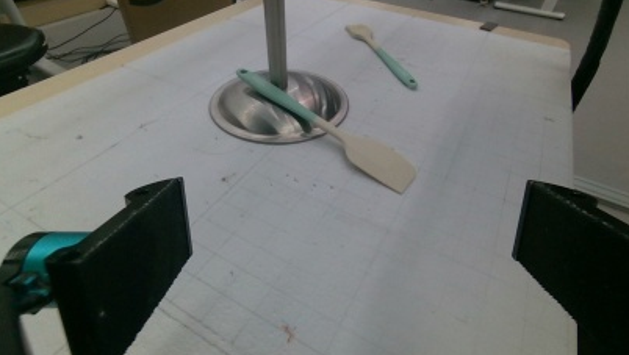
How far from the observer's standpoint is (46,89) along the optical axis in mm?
380

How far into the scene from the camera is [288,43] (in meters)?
0.490

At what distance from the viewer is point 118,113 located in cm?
34.8

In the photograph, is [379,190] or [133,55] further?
[133,55]

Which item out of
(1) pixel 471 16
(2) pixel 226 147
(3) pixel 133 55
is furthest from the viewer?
(1) pixel 471 16

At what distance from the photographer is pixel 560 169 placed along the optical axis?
30.4 centimetres

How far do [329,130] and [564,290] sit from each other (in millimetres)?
255

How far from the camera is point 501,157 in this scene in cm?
31.4

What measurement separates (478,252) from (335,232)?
10.1cm

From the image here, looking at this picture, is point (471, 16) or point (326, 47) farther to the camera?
point (471, 16)

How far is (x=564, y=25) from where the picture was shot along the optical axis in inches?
100.75

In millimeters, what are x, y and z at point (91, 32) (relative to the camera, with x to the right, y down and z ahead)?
(-1361, -890, 2063)

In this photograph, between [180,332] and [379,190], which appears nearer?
[180,332]

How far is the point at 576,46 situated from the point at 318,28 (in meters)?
2.589

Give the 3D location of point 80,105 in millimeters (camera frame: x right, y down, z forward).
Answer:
(-245, -76, 356)

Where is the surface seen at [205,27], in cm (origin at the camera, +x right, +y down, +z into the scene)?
(-16.8, -23.3, 52.4)

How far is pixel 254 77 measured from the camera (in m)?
0.343

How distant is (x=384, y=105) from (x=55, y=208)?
313 millimetres

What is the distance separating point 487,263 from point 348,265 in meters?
0.096

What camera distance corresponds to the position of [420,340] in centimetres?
19.2

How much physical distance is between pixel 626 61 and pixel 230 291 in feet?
9.603

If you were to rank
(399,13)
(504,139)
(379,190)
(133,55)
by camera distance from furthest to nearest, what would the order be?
(399,13)
(133,55)
(504,139)
(379,190)

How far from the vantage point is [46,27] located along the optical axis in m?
1.965
